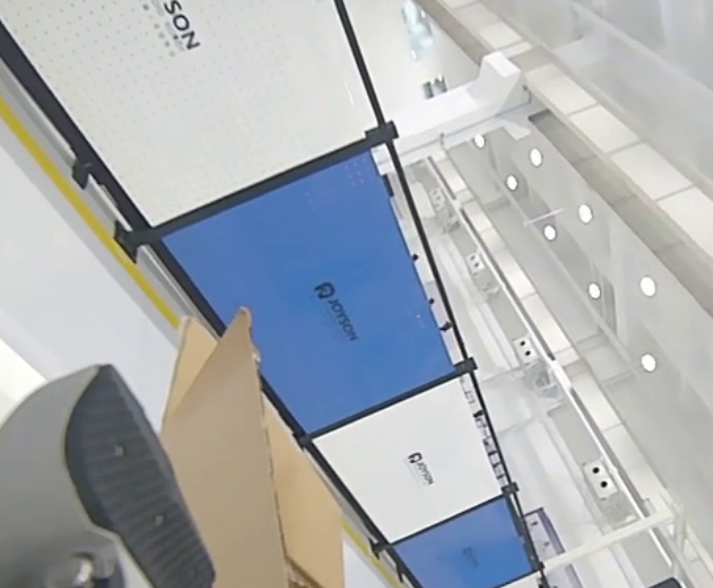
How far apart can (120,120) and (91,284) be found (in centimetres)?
60.6

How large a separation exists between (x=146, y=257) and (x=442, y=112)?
31.842 feet

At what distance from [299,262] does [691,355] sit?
8.644m

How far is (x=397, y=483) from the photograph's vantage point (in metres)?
3.995

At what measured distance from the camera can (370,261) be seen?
2.971 m

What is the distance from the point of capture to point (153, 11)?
7.416 feet

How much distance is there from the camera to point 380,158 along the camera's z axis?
105.80 inches

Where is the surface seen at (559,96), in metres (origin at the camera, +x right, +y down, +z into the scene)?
(3.692, -3.609, 11.577)

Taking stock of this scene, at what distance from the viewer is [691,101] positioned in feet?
31.432

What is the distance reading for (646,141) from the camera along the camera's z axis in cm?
1048.9

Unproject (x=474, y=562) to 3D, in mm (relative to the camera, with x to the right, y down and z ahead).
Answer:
(932, 2149, 4769)

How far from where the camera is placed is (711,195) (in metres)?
9.417

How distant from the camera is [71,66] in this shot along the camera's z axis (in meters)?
2.313

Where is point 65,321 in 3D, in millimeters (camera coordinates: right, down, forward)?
(-870, 86, 2014)

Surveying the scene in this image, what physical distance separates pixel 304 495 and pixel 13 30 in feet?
7.114

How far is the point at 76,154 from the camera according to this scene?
2485 mm

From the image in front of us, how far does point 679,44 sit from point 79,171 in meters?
9.952
